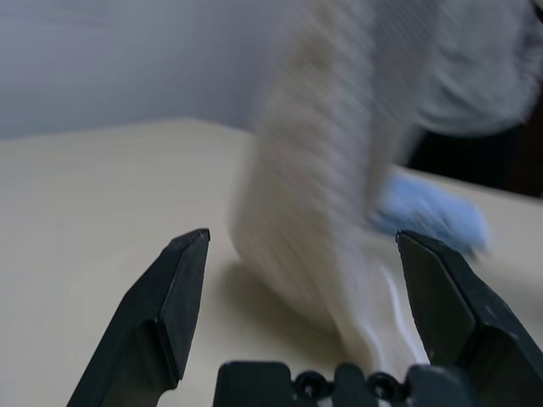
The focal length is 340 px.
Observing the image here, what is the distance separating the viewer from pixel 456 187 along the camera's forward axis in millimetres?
692

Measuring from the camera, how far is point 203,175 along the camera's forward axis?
64.0 centimetres

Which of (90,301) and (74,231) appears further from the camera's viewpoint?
(74,231)

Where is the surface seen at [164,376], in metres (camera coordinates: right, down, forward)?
(-0.027, 0.042, 0.084)

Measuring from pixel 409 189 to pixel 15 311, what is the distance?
0.52 metres

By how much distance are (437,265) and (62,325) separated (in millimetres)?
302

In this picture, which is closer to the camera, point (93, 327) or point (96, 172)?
point (93, 327)

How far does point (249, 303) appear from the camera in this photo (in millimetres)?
321

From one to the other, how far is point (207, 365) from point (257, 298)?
0.284 ft

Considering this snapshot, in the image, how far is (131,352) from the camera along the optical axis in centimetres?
7.0

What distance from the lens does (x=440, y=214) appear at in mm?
466

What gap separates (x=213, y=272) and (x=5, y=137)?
714mm

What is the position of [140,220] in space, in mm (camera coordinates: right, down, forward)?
(-181, 16, 457)

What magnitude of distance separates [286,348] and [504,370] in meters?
0.22

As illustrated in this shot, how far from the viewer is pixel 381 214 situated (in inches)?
18.52

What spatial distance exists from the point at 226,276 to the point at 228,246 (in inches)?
2.52

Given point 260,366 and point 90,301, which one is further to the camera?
point 90,301

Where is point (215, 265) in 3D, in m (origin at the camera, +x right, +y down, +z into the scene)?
(-0.063, 0.064, 0.374)

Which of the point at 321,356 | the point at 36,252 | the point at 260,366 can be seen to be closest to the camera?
the point at 260,366

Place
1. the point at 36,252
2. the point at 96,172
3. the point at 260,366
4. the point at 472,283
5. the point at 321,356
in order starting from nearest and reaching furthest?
the point at 260,366 → the point at 472,283 → the point at 321,356 → the point at 36,252 → the point at 96,172

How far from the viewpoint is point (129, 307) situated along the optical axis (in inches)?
3.07

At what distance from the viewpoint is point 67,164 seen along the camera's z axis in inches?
25.15

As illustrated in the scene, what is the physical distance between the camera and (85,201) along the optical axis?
0.49m
